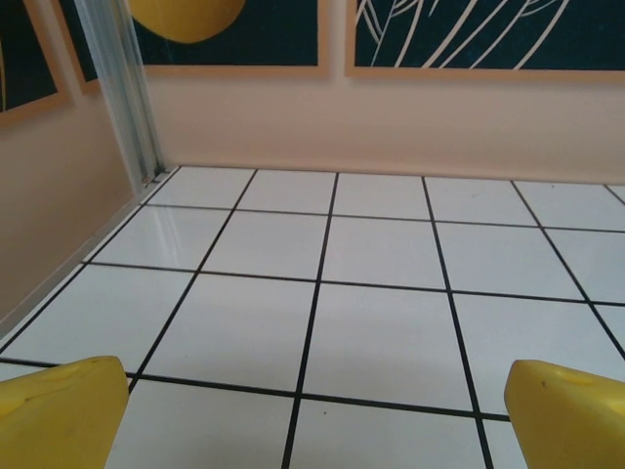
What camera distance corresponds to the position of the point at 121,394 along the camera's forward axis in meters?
0.092

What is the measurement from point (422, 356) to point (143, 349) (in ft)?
0.591

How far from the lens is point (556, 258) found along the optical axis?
0.321 m

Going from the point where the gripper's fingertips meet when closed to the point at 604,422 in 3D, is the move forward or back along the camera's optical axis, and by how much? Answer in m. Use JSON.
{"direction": "back", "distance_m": 0.030}

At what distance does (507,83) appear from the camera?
427 millimetres

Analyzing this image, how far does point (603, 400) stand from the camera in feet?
0.227

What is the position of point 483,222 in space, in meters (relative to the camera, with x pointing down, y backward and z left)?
(-0.014, -0.370, -0.166)

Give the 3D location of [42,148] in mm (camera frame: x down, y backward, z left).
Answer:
(-85, -368, 258)

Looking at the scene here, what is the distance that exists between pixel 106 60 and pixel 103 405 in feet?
1.542

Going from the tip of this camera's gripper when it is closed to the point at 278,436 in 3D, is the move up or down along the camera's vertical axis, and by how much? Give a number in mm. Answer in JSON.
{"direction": "down", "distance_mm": 71}

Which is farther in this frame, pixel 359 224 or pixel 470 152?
pixel 470 152

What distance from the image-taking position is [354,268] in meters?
0.316

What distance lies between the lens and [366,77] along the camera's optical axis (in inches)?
17.54

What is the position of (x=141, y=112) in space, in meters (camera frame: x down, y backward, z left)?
(-0.159, -0.492, 0.217)

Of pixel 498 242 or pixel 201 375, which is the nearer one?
pixel 201 375

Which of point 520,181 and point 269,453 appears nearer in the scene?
point 269,453

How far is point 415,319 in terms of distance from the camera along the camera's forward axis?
0.269 m

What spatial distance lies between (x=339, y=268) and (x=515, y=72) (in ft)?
1.003

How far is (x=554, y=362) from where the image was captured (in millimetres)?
237

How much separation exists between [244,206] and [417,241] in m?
0.178

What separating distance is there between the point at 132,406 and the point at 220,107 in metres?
0.376

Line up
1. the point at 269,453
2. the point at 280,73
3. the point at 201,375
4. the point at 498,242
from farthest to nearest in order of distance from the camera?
the point at 280,73 → the point at 498,242 → the point at 201,375 → the point at 269,453

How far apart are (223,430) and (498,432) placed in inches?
5.74

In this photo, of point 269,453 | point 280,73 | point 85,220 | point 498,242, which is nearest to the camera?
point 269,453

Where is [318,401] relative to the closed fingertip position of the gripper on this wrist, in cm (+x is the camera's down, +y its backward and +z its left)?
(5.9, -12.5, -0.3)

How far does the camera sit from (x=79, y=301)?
28.9 centimetres

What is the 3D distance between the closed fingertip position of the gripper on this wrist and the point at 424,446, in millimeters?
138
